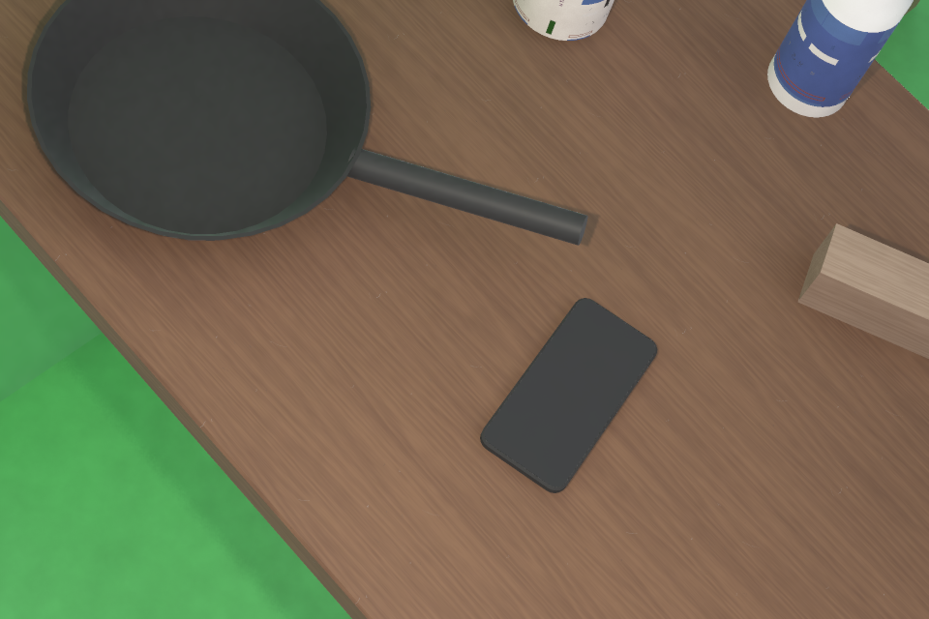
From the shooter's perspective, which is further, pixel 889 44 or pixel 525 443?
pixel 889 44

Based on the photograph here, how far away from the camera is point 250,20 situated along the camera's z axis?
51.92 inches

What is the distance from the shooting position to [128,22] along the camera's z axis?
4.258 ft

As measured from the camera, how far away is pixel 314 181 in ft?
4.15

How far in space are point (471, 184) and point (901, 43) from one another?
5.176 feet

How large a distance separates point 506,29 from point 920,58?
1.42 m

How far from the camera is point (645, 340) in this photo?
4.127 ft

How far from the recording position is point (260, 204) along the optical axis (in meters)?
1.26

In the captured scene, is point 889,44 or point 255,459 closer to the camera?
point 255,459

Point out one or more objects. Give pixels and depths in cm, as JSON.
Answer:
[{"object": "phone", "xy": [568, 395], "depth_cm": 122.7}]

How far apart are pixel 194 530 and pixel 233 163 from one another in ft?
3.04

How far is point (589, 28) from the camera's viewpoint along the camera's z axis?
1.36m

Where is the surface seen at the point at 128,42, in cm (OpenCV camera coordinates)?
(-24.8, -19.7, 129.7)

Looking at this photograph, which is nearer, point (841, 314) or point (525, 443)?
point (525, 443)

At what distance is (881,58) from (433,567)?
167.6 cm

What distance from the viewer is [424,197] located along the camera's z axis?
1.24 meters

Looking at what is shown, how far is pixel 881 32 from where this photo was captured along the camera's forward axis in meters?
1.29

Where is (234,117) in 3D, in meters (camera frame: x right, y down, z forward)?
(-0.168, -0.140, 1.284)
